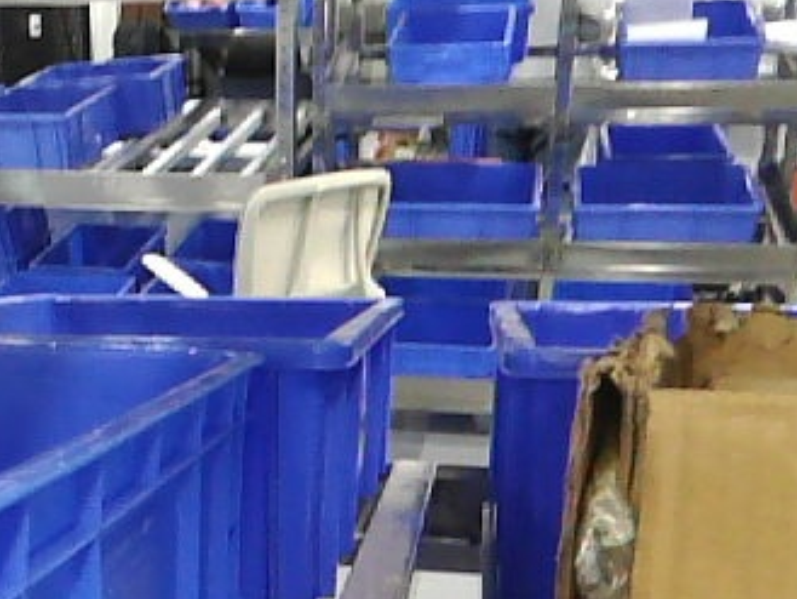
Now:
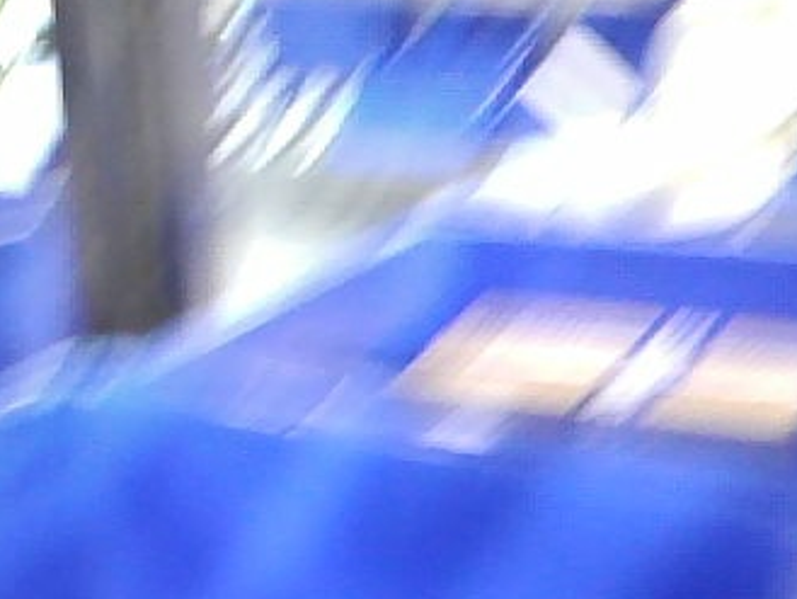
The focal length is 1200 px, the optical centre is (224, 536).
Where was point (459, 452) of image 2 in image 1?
[6, 336]
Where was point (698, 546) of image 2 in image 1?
[167, 377]
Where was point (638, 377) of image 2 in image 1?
hidden
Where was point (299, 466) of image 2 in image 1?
out of view
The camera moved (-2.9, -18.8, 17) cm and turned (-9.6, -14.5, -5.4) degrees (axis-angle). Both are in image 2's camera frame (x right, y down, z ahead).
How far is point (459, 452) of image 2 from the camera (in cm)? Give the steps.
In image 1: (6, 336)
Lens distortion: small
Without the rotation = (6, 336) rotated by (9.6, 14.5, 5.4) degrees = (340, 118)
Disparity in y = 118 - 452 = -334 px
Pixels from centre = 118 - 536 = -418 px
Depth = (focal length · move down - pixels from centre · move ahead) / disparity = (1200 · (-18.8) - (-418) · 17) / (-334) = (-22560 - (-7106)) / (-334) = -15454 / (-334) = 46.3 cm
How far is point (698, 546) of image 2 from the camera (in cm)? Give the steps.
In image 1: (167, 377)
Lens distortion: small
Without the rotation = (167, 377) rotated by (9.6, 14.5, 5.4) degrees = (505, 169)
Disparity in y = 169 - 546 = -377 px
Pixels from centre = 169 - 536 = -367 px
Depth = (focal length · move down - pixels from centre · move ahead) / disparity = (1200 · (-18.8) - (-367) · 17) / (-377) = (-22560 - (-6239)) / (-377) = -16321 / (-377) = 43.3 cm
